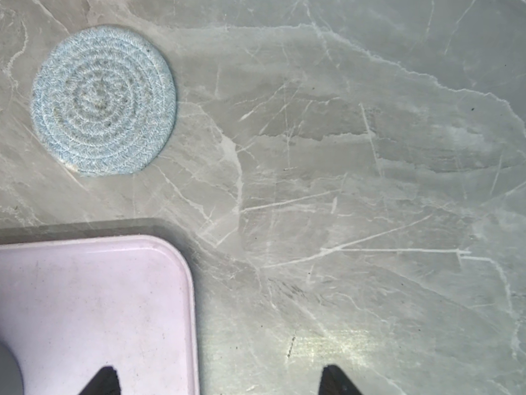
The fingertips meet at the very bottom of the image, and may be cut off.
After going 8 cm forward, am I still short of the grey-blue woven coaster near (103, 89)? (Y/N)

Y

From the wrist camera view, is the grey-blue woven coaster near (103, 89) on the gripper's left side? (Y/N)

Y

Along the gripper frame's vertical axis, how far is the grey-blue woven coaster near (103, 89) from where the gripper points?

4.1 cm up

